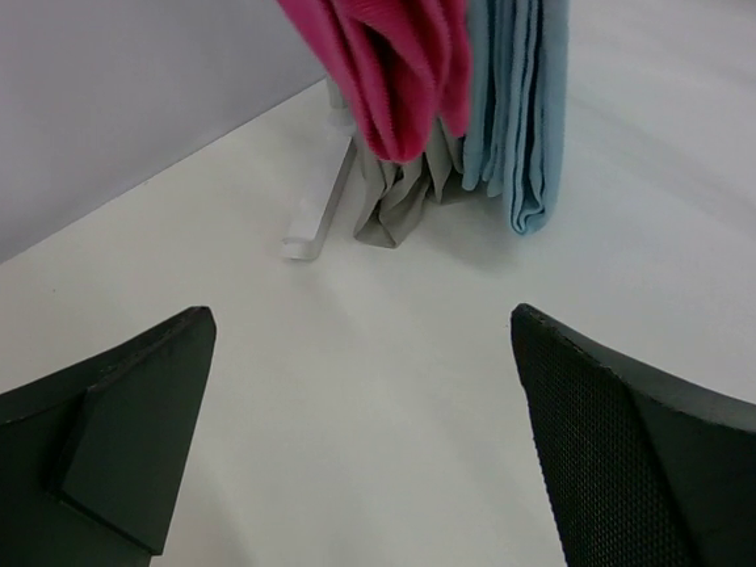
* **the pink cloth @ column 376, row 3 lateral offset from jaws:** right: 0.5 cm
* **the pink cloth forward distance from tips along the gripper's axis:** 8.5 cm
